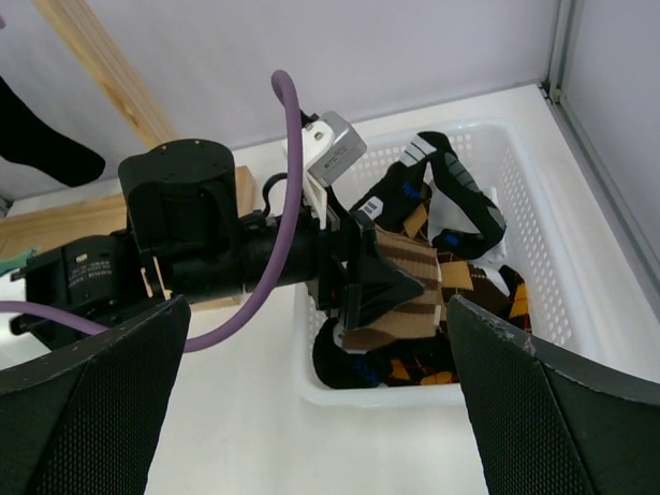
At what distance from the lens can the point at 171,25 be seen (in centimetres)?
66.1

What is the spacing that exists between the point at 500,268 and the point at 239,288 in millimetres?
331

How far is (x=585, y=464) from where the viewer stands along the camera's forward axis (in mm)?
73

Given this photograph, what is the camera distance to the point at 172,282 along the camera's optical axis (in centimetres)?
26.9

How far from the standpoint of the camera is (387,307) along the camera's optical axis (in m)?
0.350

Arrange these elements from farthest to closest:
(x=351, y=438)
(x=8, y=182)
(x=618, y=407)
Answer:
(x=8, y=182) → (x=351, y=438) → (x=618, y=407)

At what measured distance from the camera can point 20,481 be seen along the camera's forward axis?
0.067m

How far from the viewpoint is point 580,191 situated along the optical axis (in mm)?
554

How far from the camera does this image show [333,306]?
0.339m

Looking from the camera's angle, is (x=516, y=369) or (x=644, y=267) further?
(x=644, y=267)

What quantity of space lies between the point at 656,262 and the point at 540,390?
1.702 feet

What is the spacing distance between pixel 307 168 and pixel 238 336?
13.60 inches

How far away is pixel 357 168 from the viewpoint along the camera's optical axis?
587 millimetres

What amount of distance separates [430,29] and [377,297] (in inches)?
20.46

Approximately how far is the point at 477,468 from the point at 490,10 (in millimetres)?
632

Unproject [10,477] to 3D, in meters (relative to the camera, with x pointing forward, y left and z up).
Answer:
(0.065, 0.050, -0.036)

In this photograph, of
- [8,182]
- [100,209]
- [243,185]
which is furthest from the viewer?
[8,182]

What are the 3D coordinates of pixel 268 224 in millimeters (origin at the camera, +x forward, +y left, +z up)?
(307, 45, 16)

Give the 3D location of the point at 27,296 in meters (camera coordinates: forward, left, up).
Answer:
(0.256, 0.188, -0.031)

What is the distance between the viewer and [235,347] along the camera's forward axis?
55.4 centimetres

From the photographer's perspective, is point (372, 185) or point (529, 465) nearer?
point (529, 465)

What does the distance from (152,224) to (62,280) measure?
71 millimetres

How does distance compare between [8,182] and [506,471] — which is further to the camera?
[8,182]
